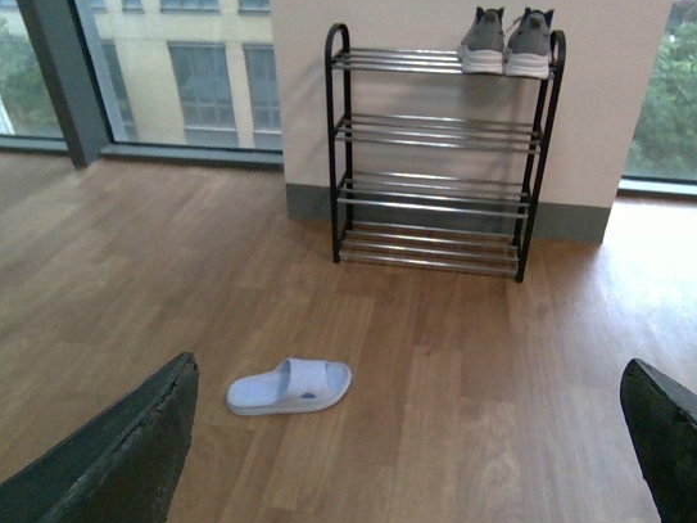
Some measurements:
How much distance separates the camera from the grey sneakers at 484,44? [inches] 40.2 in
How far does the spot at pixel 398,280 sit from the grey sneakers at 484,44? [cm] 54.5 cm
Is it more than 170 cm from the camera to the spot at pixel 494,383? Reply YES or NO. NO
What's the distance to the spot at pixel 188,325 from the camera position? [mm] 1081 mm
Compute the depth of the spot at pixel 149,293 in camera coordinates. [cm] 118.7 cm
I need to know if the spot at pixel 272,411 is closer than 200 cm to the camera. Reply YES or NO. YES
